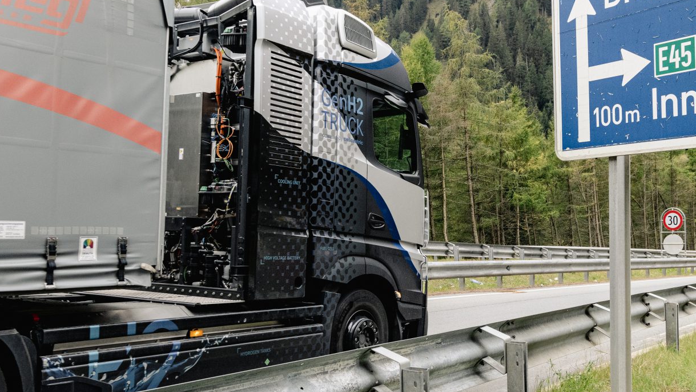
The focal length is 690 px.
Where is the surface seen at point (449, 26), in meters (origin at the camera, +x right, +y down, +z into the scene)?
(0.82, -1.36, 5.53)

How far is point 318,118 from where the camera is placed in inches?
238

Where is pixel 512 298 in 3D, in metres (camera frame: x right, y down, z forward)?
(3.46, 2.14, 14.16)

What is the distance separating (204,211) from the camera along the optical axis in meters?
5.87

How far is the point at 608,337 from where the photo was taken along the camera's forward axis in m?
6.19

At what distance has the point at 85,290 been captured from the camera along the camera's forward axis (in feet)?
14.6

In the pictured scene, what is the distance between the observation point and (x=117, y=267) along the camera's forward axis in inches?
179

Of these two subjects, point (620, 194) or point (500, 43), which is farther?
point (500, 43)

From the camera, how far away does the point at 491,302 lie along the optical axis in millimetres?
13203

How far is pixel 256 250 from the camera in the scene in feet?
18.0

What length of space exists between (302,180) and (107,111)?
5.81 ft

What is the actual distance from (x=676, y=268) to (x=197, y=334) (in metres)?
30.6

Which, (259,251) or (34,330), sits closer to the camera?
(34,330)

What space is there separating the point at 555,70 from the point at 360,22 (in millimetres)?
2401

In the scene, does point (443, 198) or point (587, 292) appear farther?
point (443, 198)

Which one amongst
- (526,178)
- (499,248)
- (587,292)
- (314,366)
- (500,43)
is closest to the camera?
(314,366)

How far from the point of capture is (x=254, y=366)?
5213mm

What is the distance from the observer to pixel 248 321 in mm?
5358

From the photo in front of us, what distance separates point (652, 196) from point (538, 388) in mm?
59986

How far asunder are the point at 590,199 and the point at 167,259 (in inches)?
2074

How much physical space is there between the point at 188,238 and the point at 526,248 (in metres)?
22.5

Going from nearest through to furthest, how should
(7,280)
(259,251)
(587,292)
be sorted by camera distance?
(7,280), (259,251), (587,292)

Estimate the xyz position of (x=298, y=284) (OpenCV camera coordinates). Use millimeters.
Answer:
(-412, 744, 5790)
